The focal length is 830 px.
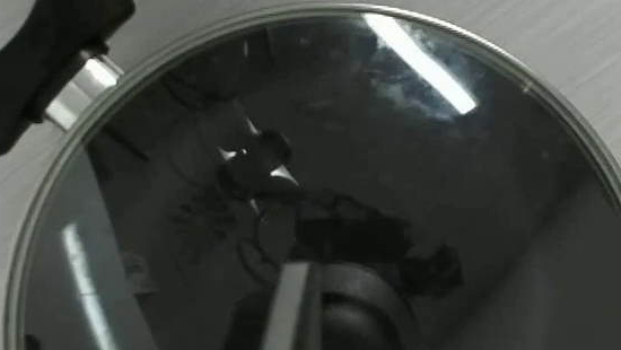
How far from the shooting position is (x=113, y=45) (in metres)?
0.426

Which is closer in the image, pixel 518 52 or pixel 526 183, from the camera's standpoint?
pixel 526 183

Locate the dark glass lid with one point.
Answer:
(522, 220)

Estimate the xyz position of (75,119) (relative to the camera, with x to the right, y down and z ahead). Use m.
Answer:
(-0.089, -0.021, 0.326)

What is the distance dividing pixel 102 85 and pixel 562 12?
8.98 inches

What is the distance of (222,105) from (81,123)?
0.052 m

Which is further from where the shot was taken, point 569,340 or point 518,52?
point 518,52

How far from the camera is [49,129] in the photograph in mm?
430

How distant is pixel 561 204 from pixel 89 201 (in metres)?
0.185

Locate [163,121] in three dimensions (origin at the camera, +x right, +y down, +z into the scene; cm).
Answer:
(-5.7, -2.1, 33.0)

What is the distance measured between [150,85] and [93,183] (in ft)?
0.150

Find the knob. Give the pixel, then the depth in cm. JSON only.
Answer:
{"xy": [364, 346], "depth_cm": 26.5}

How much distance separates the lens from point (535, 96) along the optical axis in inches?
12.05

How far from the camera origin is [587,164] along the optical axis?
1.014 feet

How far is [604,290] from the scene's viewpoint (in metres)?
0.315

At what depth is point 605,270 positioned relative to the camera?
1.029ft

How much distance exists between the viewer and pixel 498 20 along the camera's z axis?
1.356ft

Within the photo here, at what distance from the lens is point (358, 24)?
0.307 meters
